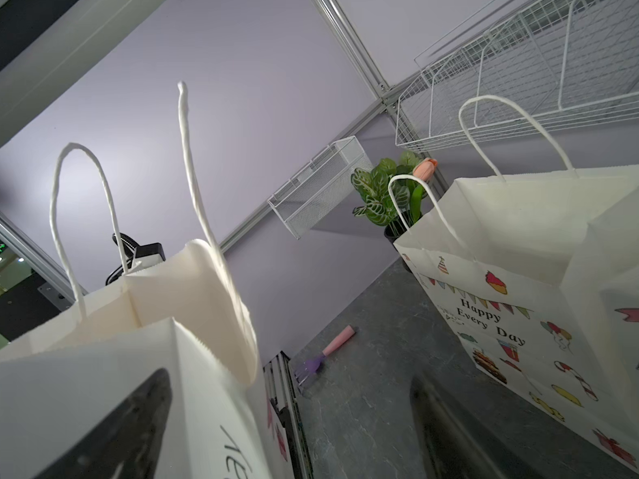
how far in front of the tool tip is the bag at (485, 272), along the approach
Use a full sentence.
Along the tool axis, the bag at (485, 272) sits beyond the tool tip by 16.8 cm.
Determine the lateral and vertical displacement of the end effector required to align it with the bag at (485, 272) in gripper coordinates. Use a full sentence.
To line the gripper up with the bag at (485, 272) in its own frame, it should move 19.7 cm right and 7.0 cm down.
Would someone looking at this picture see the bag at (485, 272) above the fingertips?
Yes.
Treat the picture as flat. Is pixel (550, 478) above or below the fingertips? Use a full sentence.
In the picture, pixel (550, 478) is below the fingertips.
